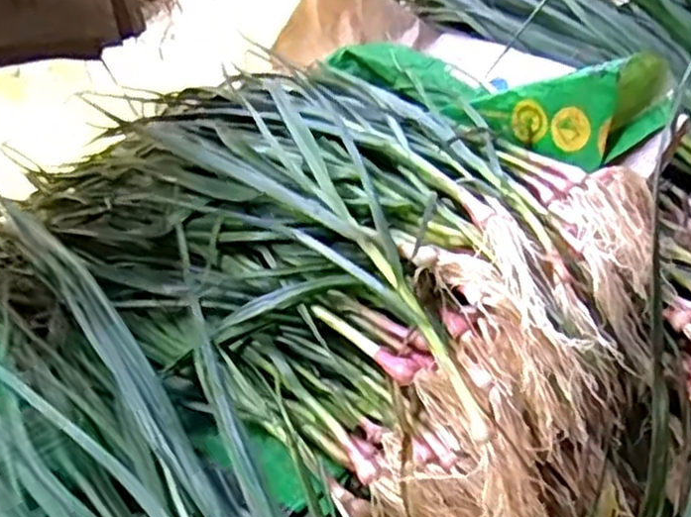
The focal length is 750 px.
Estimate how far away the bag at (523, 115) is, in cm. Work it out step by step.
Opposite edges: (332, 66), (669, 81)
Physical size ≈ 29.6 cm
Size in the image = √((669 − 332)² + (81 − 66)²) = 337 px
Depth = focal length × physical size / size in the image = 750 × 29.6 / 337 = 65.9 cm
